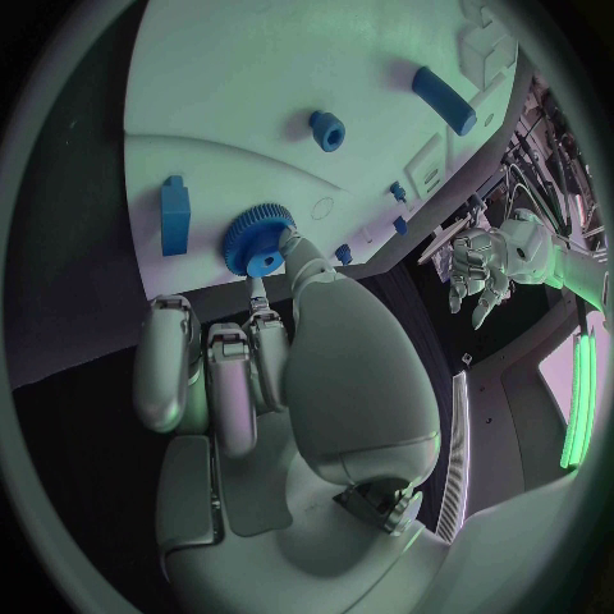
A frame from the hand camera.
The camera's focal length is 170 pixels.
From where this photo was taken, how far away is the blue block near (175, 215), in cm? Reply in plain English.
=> The z-distance from the camera to the blue block near (175, 215) is 5.4 centimetres.
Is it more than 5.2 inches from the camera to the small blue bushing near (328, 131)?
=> No.
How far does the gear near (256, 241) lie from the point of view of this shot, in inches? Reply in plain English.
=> In this image, the depth of the gear near (256, 241) is roughly 4.3 inches.
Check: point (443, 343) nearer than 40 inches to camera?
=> No.
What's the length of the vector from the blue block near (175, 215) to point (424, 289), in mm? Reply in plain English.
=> Measured point to point, the blue block near (175, 215) and point (424, 289) are 2866 millimetres apart.
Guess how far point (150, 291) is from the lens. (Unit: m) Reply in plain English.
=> Point (150, 291) is at a depth of 0.103 metres.
